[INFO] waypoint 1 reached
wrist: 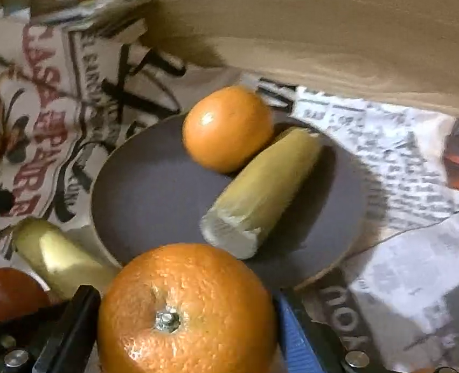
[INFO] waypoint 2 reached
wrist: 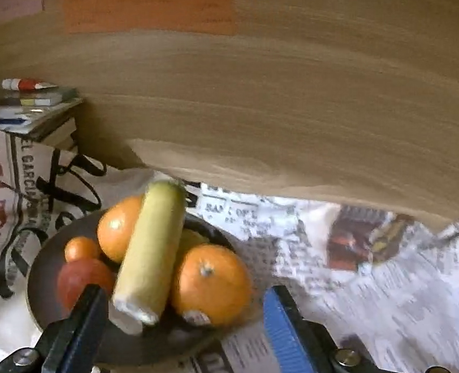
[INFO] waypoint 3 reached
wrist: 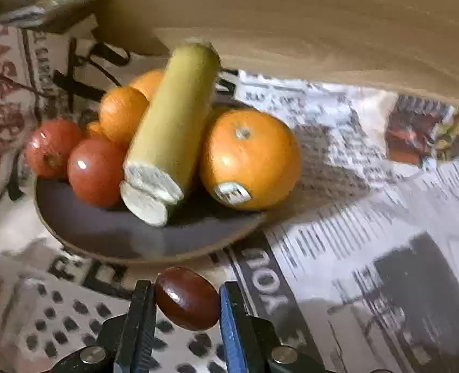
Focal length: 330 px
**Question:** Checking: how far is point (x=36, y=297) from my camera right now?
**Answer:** 7.0 in

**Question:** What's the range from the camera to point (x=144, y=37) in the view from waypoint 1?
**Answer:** 14.2 in

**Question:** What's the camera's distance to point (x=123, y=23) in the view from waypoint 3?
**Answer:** 13.7 in

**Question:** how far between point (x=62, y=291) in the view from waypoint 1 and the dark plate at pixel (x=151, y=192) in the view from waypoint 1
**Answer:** 4.2 in

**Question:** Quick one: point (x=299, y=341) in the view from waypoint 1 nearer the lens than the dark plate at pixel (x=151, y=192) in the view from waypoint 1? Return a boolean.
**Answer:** true

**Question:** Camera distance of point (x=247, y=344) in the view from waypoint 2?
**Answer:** 9.8 in

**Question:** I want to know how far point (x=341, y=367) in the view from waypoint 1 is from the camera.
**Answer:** 2.8 in

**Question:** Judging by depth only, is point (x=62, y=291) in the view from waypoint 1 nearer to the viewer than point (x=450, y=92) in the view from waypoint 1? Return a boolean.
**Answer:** true

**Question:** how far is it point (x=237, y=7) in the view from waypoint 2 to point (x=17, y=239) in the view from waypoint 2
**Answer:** 13.3 in

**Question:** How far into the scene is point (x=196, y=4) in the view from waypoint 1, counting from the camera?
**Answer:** 12.4 in

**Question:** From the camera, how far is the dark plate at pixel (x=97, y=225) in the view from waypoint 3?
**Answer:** 8.2 in

